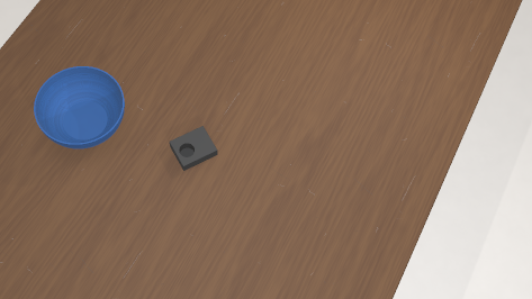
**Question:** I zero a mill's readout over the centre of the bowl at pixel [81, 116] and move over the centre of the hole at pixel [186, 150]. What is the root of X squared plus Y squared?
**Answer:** 19 cm

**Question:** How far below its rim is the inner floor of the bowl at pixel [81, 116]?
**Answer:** 6 cm

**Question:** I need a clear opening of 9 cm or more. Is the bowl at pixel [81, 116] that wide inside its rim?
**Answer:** yep

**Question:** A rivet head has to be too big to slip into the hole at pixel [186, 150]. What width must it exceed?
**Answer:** 3 cm

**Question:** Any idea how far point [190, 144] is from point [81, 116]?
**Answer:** 20 cm

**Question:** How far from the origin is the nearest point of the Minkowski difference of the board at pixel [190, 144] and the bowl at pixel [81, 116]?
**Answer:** 9 cm

